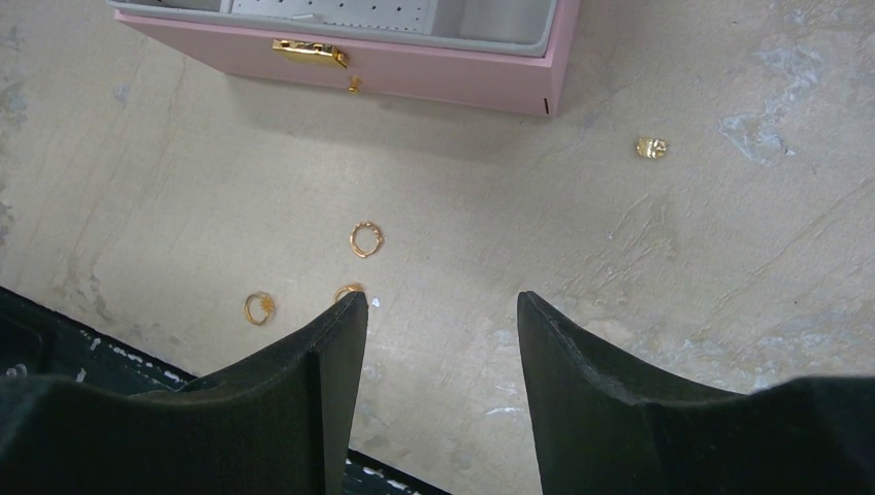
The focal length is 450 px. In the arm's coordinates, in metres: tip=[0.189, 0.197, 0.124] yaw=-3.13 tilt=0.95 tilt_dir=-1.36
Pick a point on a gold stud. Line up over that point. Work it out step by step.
Gold stud: pixel (650, 147)
Spot straight below the gripper: (497, 285)
Gap right in the picture ≈ 0.083 m
Gap up in the picture ≈ 0.074 m
Picture right, in the arm's axes = (cos(yaw), sin(yaw)) = (cos(-3.13), sin(-3.13)) = (-1.000, -0.012)
Picture up, in the arm's axes = (-sin(yaw), cos(yaw)) = (0.012, -1.000)
Move = gap right · picture right + gap up · picture up = 0.083 · (-1.000, -0.012) + 0.074 · (0.012, -1.000) = (-0.082, -0.075) m
New position = tip + move = (0.189, 0.197) + (-0.082, -0.075) = (0.107, 0.122) m
Length of the move = √((-0.082)² + (-0.075)²) = 0.111 m
Already lined up (within 0.02 m)? 0.111 ≥ 0.02, so no
